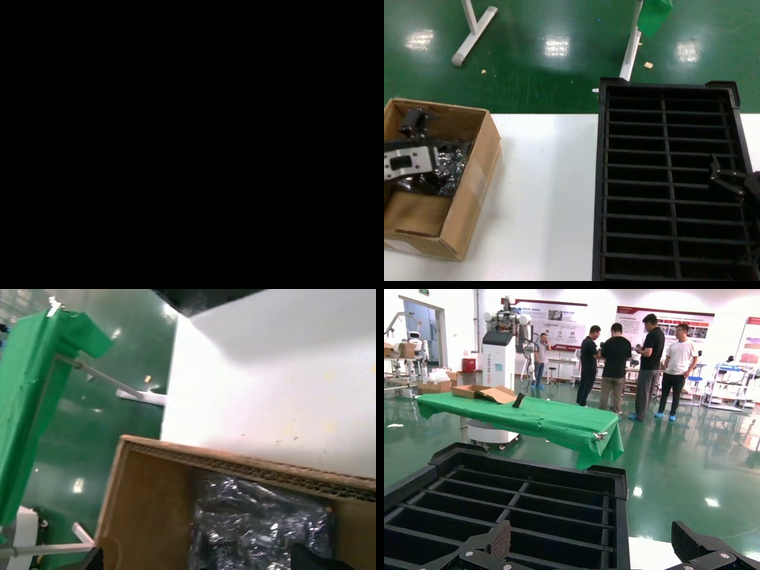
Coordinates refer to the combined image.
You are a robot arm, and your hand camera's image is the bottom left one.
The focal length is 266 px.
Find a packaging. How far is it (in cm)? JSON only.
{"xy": [258, 527], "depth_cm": 27.2}
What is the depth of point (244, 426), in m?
0.351
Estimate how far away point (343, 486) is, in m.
0.128
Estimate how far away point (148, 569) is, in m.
0.287
